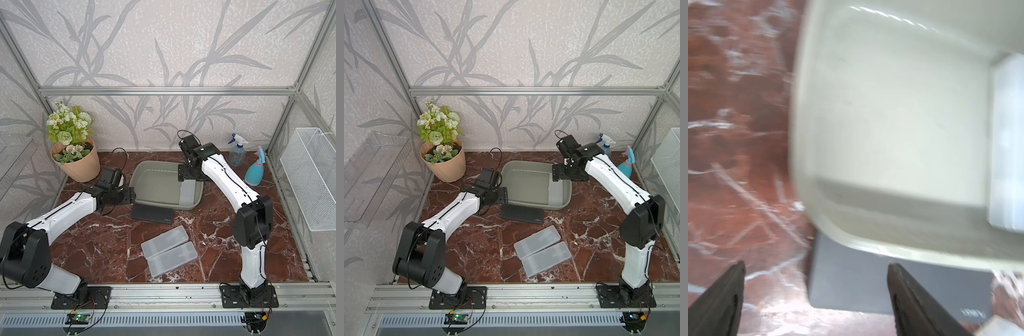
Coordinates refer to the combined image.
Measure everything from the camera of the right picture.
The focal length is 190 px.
[request] Can you tell how much farther the camera is from the surface at (910, 148) than from the dark pencil case at pixel (881, 287)?
1) 2.6 cm
2) 5.1 cm
[reply] 2)
[request] Can you tell how much farther the camera is from the surface at (866, 142) than from the surface at (878, 266)?
1) 3.0 cm
2) 5.3 cm
[reply] 1)
[request] Can you tell how much farther the camera is from the surface at (978, 35) than from the surface at (851, 263)?
1) 4.4 cm
2) 9.6 cm
3) 2.1 cm
4) 1.0 cm
[reply] 2)
[request] Can you tell how much farther the camera is from the surface at (954, 153) than from the surface at (834, 183)?
1) 6.0 cm
2) 12.9 cm
[reply] 1)
[request] What distance separates the dark pencil case at pixel (881, 287) from the surface at (954, 153)?
1) 32.3 cm
2) 17.1 cm
3) 9.0 cm
[reply] 2)
